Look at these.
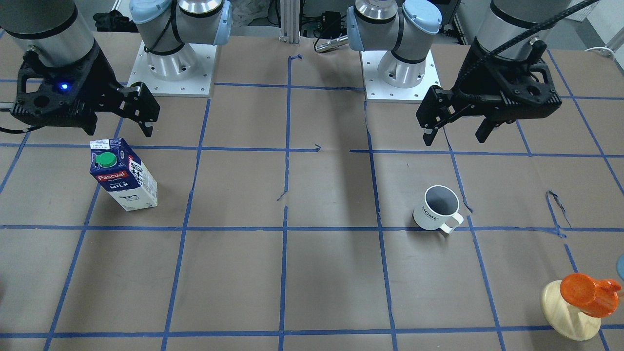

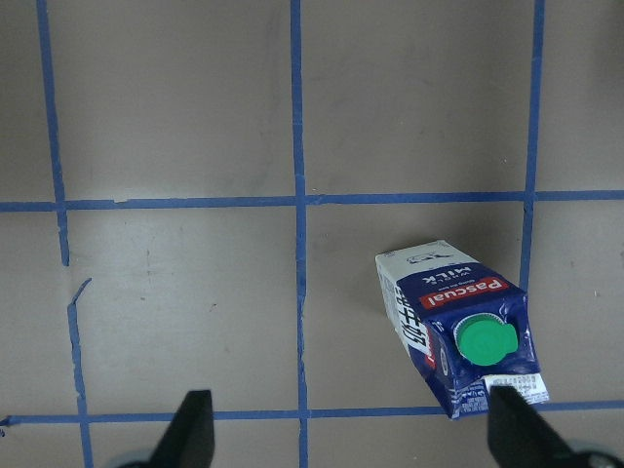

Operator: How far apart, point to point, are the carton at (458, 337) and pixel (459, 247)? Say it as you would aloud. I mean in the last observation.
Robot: Twenty centimetres.
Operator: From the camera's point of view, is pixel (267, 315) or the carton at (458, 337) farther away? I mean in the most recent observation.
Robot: Pixel (267, 315).
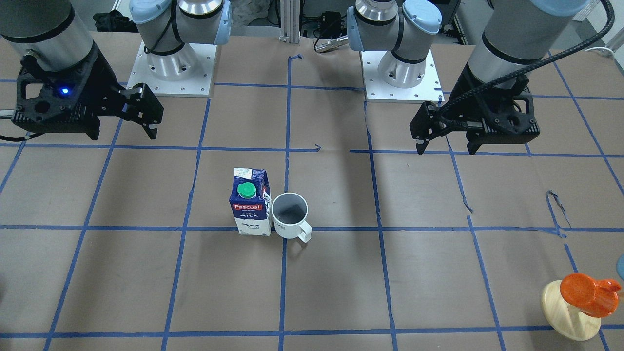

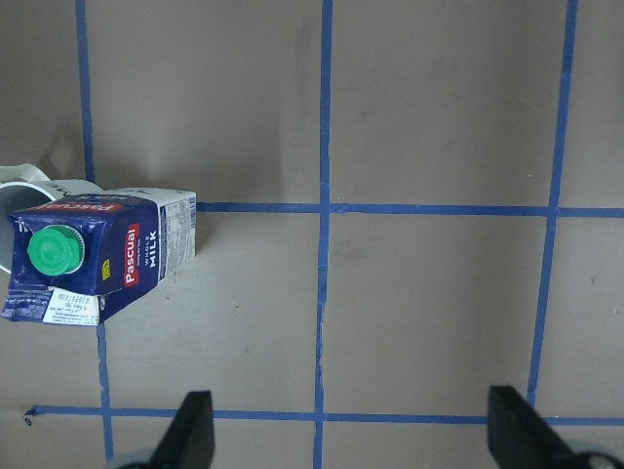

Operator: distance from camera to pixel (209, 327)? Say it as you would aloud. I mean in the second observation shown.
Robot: Forty-eight centimetres.
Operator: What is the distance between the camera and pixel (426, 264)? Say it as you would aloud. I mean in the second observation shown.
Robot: Thirty-eight centimetres.
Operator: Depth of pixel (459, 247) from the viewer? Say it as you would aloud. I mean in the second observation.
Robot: Forty-seven centimetres.
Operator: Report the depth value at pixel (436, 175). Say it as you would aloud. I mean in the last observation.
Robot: Forty-six centimetres.
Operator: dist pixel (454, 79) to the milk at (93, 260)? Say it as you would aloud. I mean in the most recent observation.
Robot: Thirty-six centimetres.
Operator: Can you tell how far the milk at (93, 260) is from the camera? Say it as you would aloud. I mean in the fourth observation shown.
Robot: Twenty-eight centimetres.
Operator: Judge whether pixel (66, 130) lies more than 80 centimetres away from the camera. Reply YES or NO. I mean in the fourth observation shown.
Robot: NO.
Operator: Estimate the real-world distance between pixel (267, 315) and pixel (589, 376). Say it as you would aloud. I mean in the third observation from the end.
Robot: Thirty-six centimetres.
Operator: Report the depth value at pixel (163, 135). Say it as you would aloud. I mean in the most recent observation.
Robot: Forty-six centimetres.
